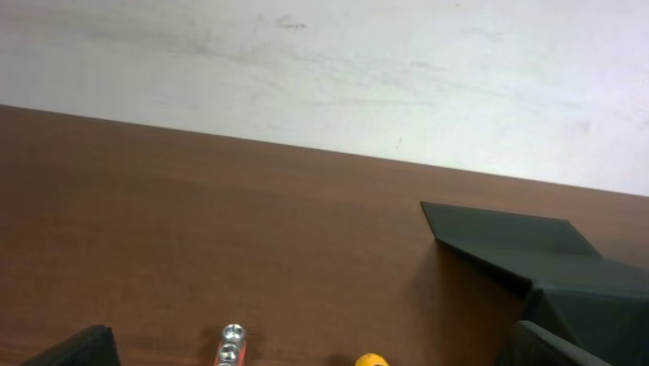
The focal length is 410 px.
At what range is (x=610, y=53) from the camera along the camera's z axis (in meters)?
0.577

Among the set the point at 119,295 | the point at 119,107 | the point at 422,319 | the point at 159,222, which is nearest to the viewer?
the point at 119,295

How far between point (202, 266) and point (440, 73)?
424mm

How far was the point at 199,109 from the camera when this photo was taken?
23.76 inches

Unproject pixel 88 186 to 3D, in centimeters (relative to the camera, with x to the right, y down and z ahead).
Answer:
(-25.7, 0.4, 43.7)

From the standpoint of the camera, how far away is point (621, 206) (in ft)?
2.069

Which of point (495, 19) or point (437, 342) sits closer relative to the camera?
point (437, 342)

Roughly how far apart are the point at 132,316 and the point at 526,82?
576 millimetres

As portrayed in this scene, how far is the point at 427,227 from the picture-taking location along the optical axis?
0.483 m

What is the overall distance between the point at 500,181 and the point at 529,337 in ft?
1.986

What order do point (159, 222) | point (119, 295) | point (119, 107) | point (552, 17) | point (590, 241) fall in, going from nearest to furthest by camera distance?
1. point (119, 295)
2. point (159, 222)
3. point (590, 241)
4. point (552, 17)
5. point (119, 107)

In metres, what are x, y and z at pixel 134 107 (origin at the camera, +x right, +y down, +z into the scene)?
(-0.281, -0.110, 0.598)

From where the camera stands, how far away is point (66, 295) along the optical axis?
0.301 meters

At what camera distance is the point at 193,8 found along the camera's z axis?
1.776 ft

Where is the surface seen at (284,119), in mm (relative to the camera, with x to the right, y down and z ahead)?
(-61, -94, 615)

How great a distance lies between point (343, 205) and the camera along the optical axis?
0.495 m

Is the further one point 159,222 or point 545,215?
point 545,215

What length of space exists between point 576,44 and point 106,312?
64.4cm

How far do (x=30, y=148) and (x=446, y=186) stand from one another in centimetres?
54.7

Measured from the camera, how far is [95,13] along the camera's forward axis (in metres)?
0.537

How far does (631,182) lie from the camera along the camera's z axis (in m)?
0.672

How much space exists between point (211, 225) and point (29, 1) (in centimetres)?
40.2

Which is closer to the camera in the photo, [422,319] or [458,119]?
[422,319]
